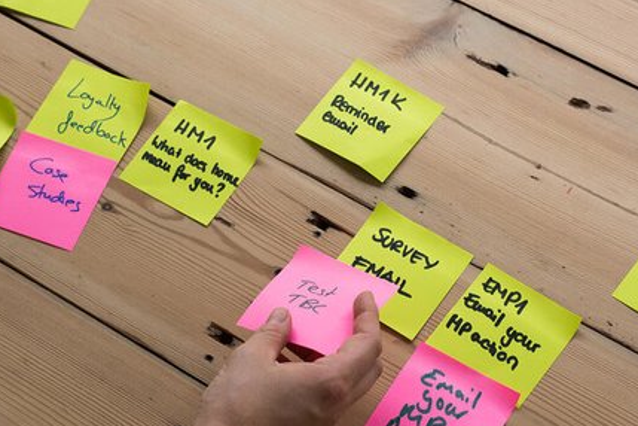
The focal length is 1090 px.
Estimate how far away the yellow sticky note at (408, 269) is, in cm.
95.9
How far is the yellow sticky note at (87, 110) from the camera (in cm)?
104.5
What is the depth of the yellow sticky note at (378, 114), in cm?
102.1
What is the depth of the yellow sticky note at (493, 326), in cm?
93.1
